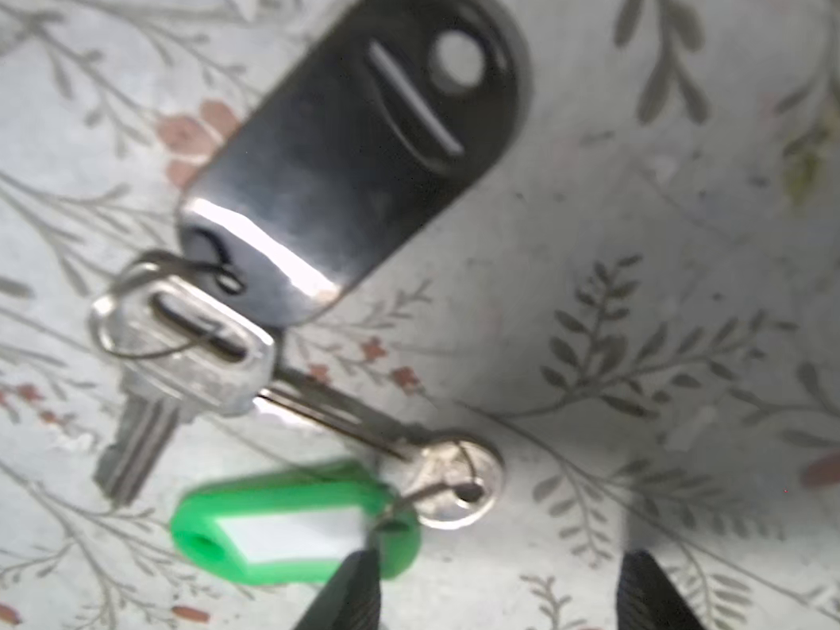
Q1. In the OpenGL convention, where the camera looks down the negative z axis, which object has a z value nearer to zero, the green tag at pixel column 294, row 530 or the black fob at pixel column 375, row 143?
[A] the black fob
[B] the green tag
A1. [A] the black fob

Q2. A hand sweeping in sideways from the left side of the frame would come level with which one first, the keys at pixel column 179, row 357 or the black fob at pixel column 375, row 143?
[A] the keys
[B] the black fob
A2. [A] the keys

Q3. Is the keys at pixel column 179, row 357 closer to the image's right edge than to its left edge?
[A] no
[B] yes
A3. [A] no

